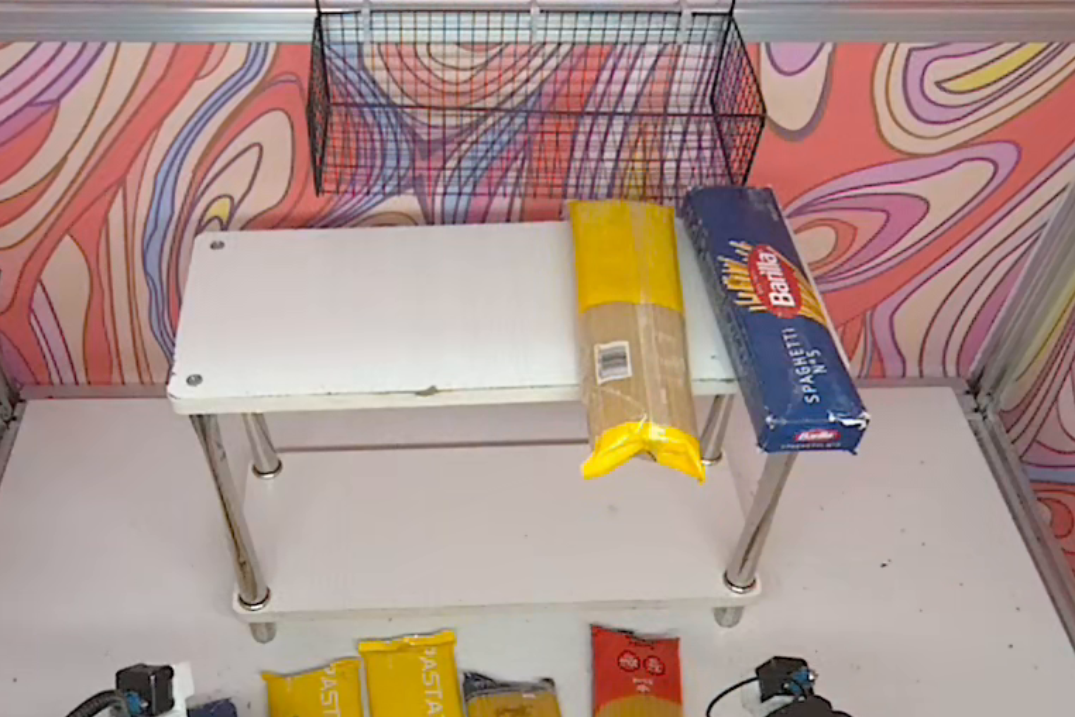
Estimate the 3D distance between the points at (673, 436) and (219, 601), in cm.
48.4
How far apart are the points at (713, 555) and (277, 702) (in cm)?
43.9
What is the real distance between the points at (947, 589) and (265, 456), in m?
0.711
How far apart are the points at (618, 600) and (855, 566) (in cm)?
28.5
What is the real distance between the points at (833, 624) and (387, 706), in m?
0.454
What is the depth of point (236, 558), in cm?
90.9
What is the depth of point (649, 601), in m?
0.976
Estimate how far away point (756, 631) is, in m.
1.024
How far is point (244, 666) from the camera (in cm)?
99.9
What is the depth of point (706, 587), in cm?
98.9
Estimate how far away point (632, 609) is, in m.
0.979
